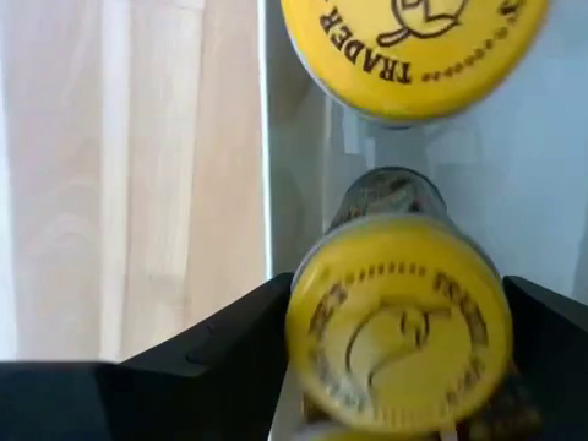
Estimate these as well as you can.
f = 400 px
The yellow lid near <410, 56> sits 62 mm from the gripper's fingertips.
